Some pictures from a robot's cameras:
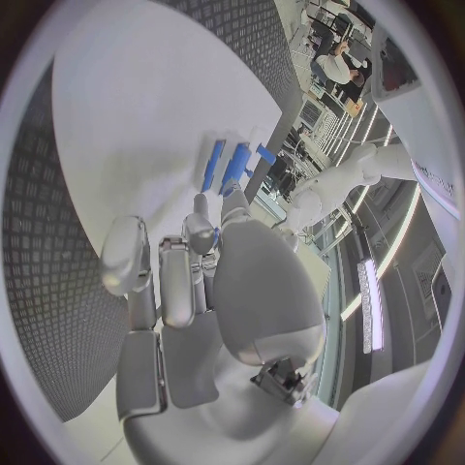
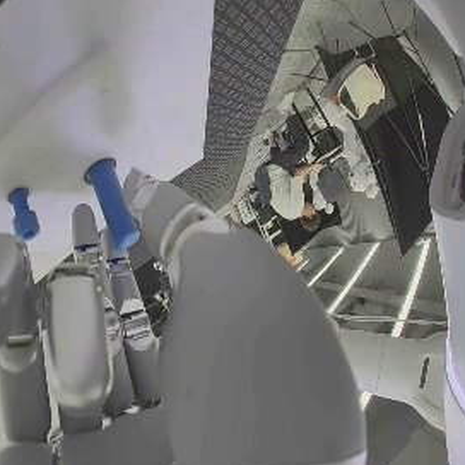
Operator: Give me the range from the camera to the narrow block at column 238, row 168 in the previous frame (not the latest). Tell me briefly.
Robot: 156 mm.
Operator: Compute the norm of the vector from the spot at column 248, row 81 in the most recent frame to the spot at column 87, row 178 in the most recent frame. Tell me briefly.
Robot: Just about 131 mm.
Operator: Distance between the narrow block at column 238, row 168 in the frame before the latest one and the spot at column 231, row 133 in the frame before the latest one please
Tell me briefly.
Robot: Looks like 39 mm.
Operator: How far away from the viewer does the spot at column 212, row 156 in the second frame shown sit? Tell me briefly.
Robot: Looks like 257 mm.
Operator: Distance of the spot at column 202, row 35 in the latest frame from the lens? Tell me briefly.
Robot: About 103 mm.
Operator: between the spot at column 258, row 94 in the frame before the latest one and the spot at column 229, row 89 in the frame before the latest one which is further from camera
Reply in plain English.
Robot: Probably the spot at column 258, row 94 in the frame before the latest one.
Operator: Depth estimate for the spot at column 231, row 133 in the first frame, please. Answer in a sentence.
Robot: The spot at column 231, row 133 in the first frame sits about 150 mm away.
